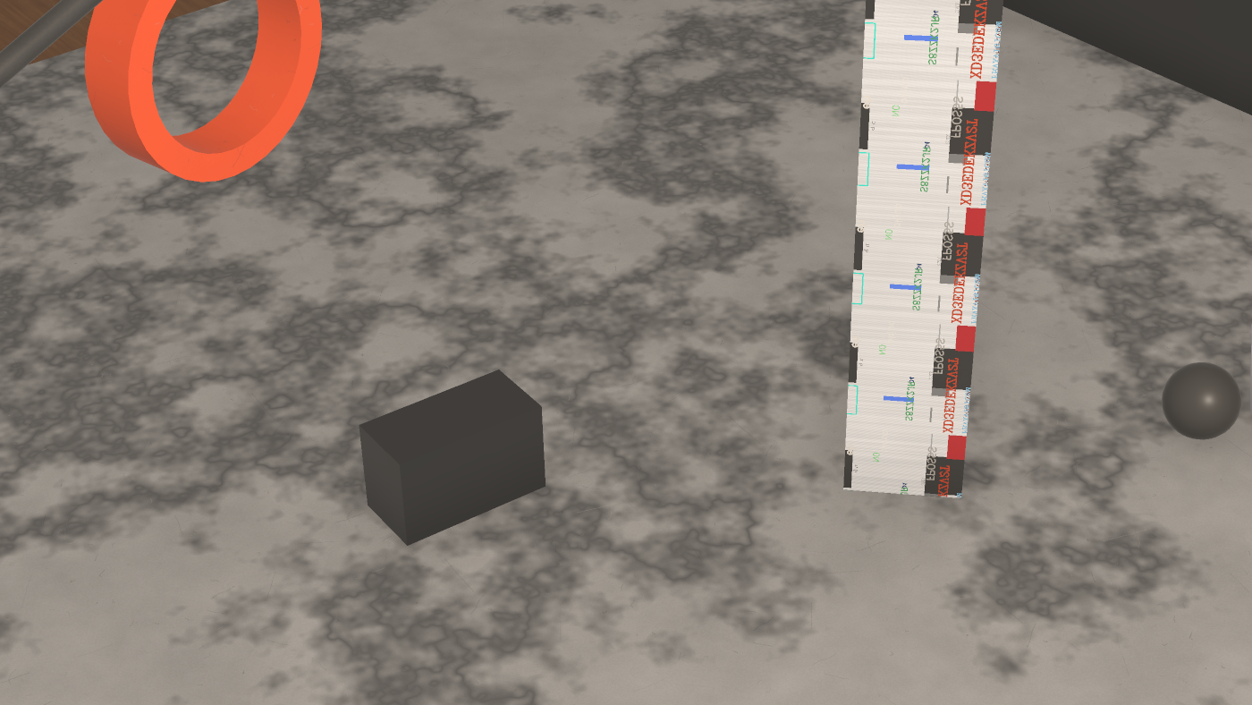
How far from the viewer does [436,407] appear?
107.5 centimetres

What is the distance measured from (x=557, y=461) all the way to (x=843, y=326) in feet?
0.653

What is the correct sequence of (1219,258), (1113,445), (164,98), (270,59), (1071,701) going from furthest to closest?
(164,98) > (1219,258) > (1113,445) > (1071,701) > (270,59)

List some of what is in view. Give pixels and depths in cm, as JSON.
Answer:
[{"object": "block", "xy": [452, 456], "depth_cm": 105.5}]

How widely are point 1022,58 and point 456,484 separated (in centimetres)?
61.3

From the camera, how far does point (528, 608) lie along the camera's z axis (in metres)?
1.024

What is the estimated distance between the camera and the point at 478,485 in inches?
42.28

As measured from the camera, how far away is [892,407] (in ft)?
3.481

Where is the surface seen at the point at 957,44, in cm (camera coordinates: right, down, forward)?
(14.5, -13.4, 94.9)

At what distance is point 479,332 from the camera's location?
122.0 centimetres

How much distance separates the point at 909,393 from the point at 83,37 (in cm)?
147.2

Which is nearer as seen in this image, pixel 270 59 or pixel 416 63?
pixel 270 59

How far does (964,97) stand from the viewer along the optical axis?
96.2 centimetres

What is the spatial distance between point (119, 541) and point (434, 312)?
0.247 metres

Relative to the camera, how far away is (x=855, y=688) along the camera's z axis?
38.37 inches

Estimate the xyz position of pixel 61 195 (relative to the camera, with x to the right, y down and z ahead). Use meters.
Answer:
(-0.353, -0.098, 1.358)

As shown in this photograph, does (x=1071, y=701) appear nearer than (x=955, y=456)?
Yes

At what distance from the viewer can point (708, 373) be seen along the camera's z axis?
3.879ft
